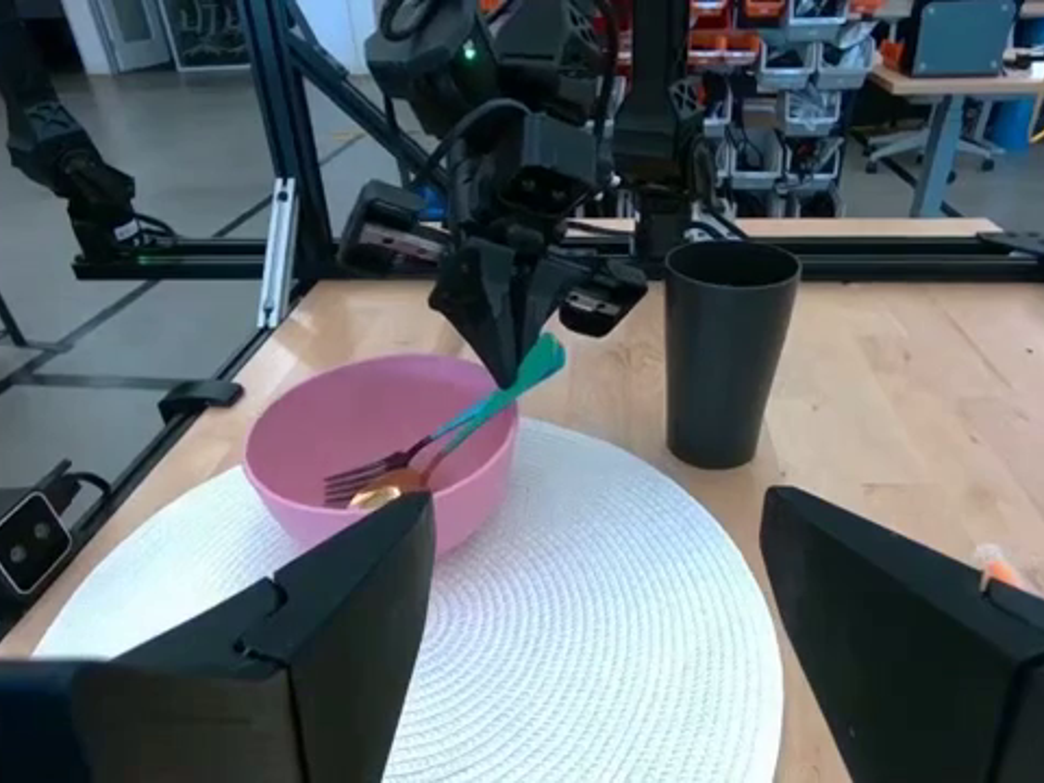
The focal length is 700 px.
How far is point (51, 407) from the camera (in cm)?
213.7
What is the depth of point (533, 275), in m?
0.393
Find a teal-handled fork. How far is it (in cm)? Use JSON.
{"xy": [547, 357], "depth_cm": 38.7}
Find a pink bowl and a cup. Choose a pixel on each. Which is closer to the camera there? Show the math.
Pink bowl: pixel (357, 414), depth ≈ 43.2 cm
Cup: pixel (721, 296), depth ≈ 38.5 cm
Depths: 38.5 < 43.2
Closer to the camera: cup
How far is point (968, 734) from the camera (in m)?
0.063
